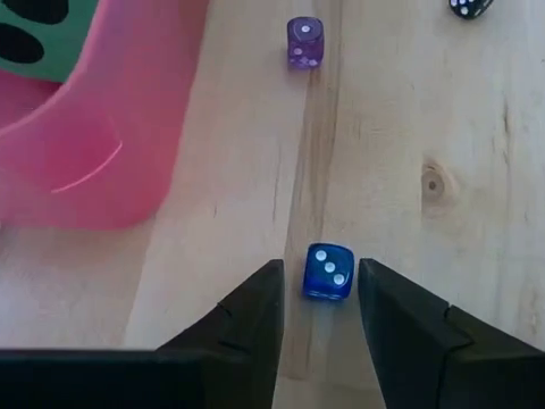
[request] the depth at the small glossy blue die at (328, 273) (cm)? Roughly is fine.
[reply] About 10 cm.
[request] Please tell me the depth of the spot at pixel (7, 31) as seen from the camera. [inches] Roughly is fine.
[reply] About 4 in.
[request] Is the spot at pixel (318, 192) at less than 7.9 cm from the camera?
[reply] No.
